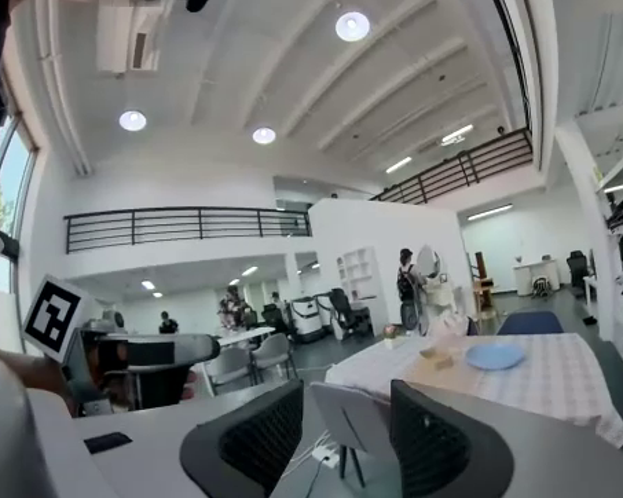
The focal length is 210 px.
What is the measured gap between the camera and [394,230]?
154.49 inches

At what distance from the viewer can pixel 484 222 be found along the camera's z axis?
4289 millimetres

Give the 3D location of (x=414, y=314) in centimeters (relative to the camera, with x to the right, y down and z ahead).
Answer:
(145.5, 90.4, 260.5)

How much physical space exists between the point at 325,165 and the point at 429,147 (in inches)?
160.10

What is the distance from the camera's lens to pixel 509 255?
12.305ft

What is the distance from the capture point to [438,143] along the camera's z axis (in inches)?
259.39

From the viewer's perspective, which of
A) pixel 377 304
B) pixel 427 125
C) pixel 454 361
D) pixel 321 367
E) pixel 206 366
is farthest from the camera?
pixel 427 125

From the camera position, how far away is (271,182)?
19.931 ft

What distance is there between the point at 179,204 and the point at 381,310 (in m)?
5.216

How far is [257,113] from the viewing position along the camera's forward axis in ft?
18.206

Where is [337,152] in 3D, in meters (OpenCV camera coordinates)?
(0.912, -3.655, 7.551)

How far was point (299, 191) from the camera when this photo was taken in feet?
24.637

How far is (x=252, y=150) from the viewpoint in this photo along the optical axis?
6.025 meters

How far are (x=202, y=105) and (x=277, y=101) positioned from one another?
6.344 feet

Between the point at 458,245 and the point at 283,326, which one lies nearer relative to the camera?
the point at 458,245

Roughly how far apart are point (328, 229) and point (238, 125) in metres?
4.085

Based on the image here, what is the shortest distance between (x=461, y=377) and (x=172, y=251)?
5.064m

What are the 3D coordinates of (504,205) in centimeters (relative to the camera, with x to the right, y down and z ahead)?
(456.1, -123.2, 380.8)

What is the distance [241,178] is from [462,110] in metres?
7.203

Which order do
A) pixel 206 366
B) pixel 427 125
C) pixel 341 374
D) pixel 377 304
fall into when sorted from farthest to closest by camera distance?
1. pixel 427 125
2. pixel 377 304
3. pixel 206 366
4. pixel 341 374

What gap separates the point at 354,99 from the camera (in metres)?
5.424

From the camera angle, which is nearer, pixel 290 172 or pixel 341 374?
pixel 341 374

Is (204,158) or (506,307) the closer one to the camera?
(506,307)
